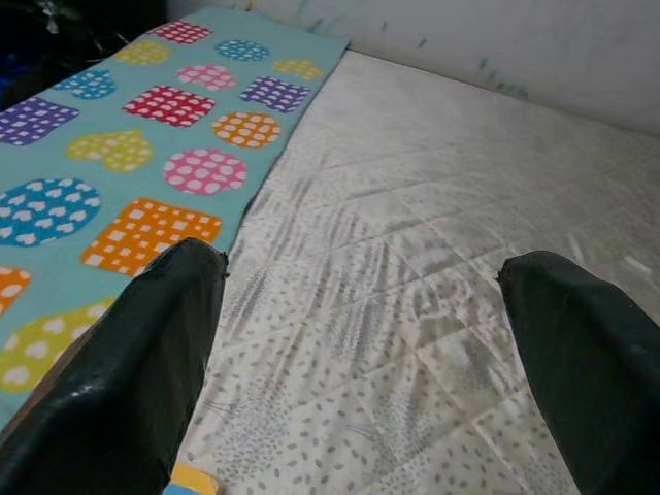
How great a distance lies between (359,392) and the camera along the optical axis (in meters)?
0.452

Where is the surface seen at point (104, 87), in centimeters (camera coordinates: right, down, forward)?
(-42.6, -29.7, 80.3)

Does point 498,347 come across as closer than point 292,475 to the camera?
No

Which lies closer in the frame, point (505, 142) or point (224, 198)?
point (224, 198)

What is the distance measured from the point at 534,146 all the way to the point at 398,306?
66.8 centimetres

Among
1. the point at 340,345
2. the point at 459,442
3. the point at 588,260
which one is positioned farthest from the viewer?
the point at 588,260

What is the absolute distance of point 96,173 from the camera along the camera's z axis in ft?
2.055

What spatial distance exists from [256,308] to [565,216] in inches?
24.36

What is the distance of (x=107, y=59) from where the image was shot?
2.902 feet

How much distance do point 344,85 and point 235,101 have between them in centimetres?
30.3

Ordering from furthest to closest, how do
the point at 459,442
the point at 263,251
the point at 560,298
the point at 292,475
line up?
the point at 263,251, the point at 459,442, the point at 292,475, the point at 560,298

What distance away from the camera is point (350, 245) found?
2.027ft

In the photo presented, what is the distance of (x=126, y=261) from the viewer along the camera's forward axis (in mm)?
519

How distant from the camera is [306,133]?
828 mm

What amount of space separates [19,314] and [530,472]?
21.72 inches

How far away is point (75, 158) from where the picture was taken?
64.4cm

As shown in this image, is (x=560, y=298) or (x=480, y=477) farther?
(x=480, y=477)

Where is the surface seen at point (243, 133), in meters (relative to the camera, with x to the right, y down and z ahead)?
(-0.156, -0.203, 0.779)

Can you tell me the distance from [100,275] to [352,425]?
1.096 ft

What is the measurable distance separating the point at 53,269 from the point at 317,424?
1.151 ft

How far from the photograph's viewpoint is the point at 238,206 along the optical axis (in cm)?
63.1

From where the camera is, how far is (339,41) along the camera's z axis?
1.221 meters

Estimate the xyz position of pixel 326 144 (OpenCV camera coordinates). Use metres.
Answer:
(-0.004, -0.190, 0.813)
